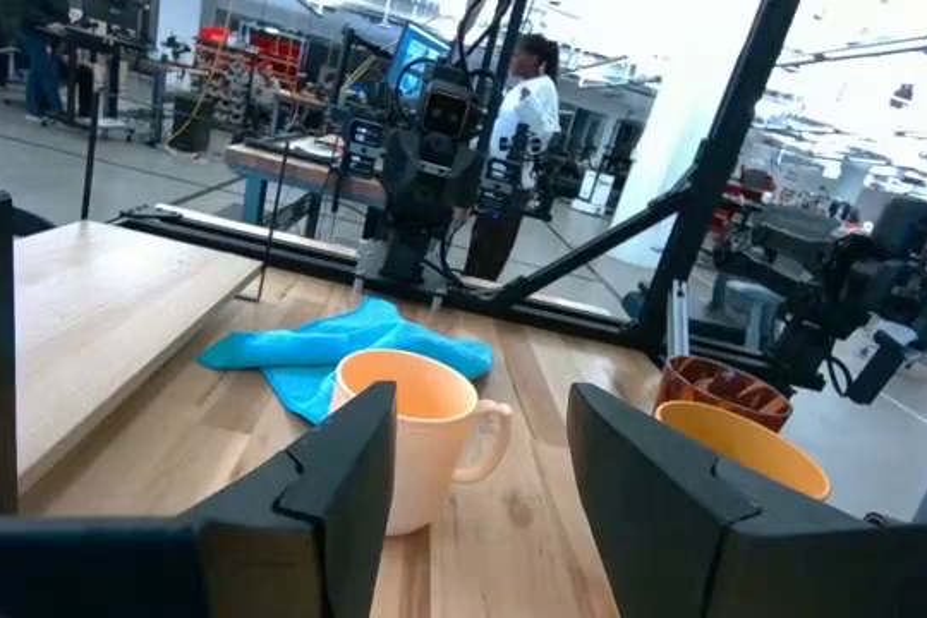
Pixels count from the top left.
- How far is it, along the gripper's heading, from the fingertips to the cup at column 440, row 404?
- About 23.1 centimetres.
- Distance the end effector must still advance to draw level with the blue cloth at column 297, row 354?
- About 36.3 centimetres.
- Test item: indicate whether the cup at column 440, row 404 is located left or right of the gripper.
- Left.
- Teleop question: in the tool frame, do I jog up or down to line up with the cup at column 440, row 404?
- Down.
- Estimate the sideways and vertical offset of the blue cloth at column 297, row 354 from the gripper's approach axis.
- 14.1 centimetres left, then 15.0 centimetres down.
